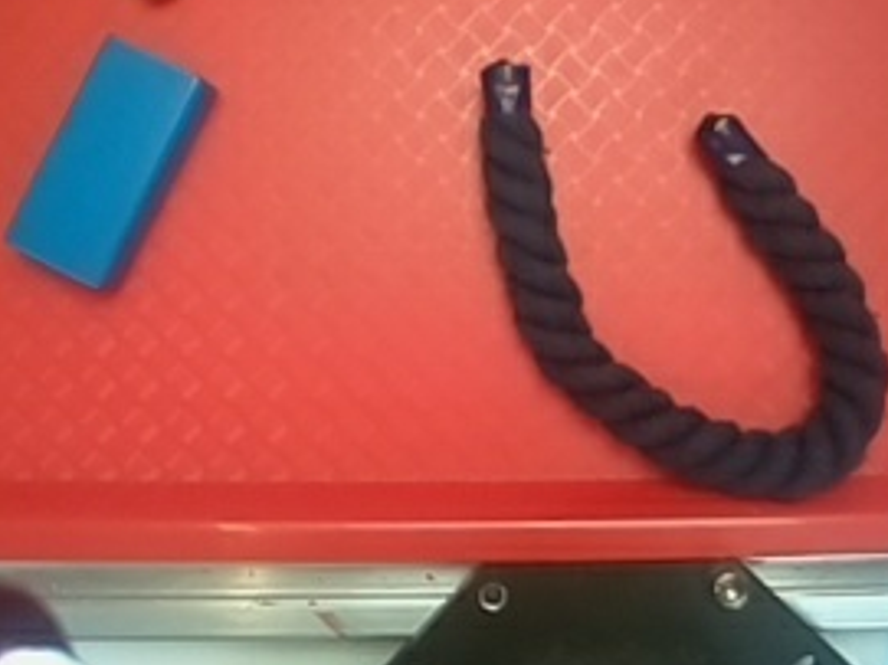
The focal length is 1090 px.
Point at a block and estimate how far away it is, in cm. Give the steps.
Location: (116, 162)
Endpoints: (54, 274), (166, 59)
Apparent size = sqrt((166 - 54)^2 + (274 - 59)^2) = 242 px
True size ≈ 6.2 cm
Distance = focal length * true size / apparent size = 1090 * 6.2 / 242 = 27.9 cm
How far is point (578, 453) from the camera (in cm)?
28.6
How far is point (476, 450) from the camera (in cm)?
28.6
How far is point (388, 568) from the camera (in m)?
0.280
